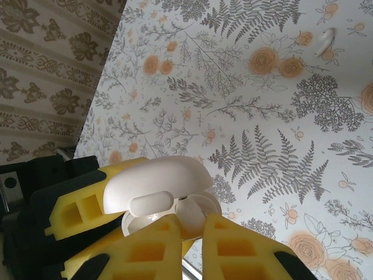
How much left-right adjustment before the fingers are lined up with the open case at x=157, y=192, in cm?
left by 1.2
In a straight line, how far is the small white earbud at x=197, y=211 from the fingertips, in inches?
0.4
